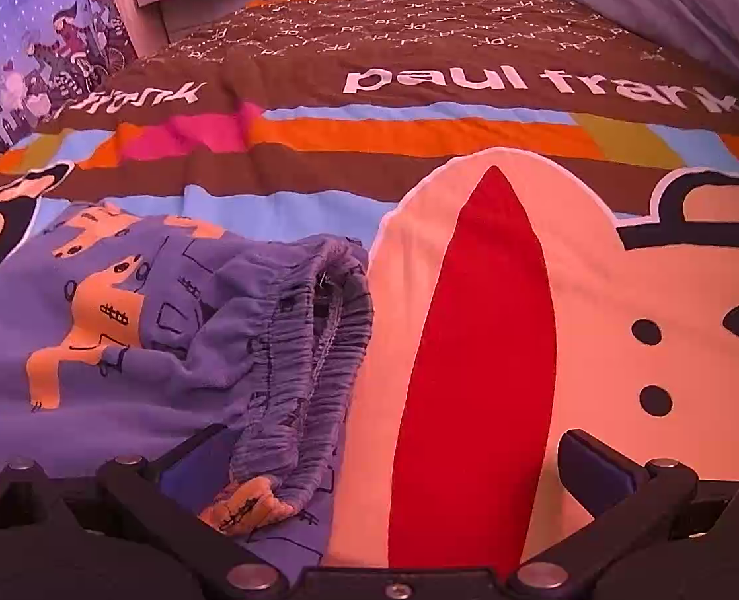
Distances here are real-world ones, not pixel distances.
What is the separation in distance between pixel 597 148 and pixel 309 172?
0.195 m

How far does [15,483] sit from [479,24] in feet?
2.365

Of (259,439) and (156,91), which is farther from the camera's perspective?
(156,91)

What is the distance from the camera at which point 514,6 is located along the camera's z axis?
70.6cm

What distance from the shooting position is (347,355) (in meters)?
0.166

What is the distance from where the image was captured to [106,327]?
0.174 m

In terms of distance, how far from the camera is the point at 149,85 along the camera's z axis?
55.4 cm

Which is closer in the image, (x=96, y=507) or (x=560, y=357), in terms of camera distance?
(x=96, y=507)

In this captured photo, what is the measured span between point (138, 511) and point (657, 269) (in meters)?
0.232

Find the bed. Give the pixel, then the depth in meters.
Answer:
(459, 123), 0.350 meters

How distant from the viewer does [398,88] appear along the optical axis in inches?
16.53

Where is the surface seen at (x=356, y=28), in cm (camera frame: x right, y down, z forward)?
(-2.4, -40.3, 65.6)

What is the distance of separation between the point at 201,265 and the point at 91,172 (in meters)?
0.295

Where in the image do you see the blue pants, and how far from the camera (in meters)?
[115,336], 0.173 meters

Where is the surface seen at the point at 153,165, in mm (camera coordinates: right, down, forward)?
(-178, -110, 368)

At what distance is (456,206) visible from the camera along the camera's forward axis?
266 millimetres

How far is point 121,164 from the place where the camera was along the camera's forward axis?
38.6cm

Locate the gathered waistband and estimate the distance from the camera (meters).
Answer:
[320, 361], 0.166 meters

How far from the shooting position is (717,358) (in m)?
0.169

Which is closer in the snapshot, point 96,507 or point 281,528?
point 96,507
